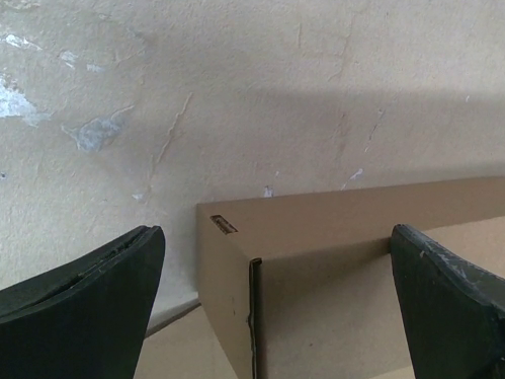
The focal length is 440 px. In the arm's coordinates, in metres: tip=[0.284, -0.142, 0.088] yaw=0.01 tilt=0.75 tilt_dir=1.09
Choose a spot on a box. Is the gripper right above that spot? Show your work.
Box: pixel (296, 274)
Going straight down, the gripper lands at: (275, 234)
Gap right in the picture ≈ 0.002 m
Gap up in the picture ≈ -0.008 m
Picture right, in the arm's axes = (cos(yaw), sin(yaw)) = (cos(0.01), sin(0.01)) = (1.000, 0.010)
Picture up, in the arm's axes = (-sin(yaw), cos(yaw)) = (-0.010, 1.000)
Move = gap right × picture right + gap up × picture up = 0.002 × (1.000, 0.010) + (-0.008) × (-0.010, 1.000) = (0.002, -0.008) m
Target = tip + move = (0.284, -0.142) + (0.002, -0.008) = (0.286, -0.150) m
Length of the move = √(0.002² + (-0.008)²) = 0.008 m
Lined up (within 0.02 m)? 0.008 < 0.02, so yes
